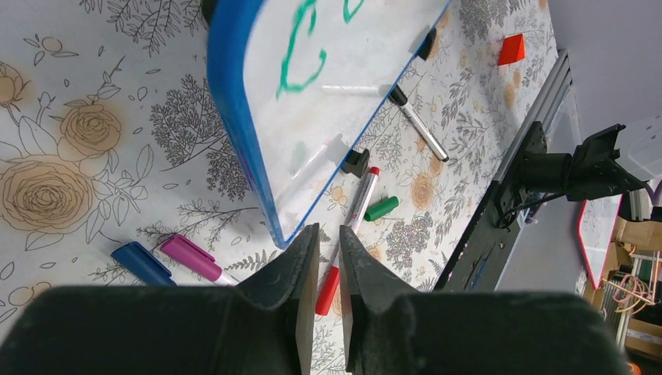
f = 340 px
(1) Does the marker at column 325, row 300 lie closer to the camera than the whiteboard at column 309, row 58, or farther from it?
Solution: Farther
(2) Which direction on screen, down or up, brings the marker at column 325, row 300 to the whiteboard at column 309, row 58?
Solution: Up
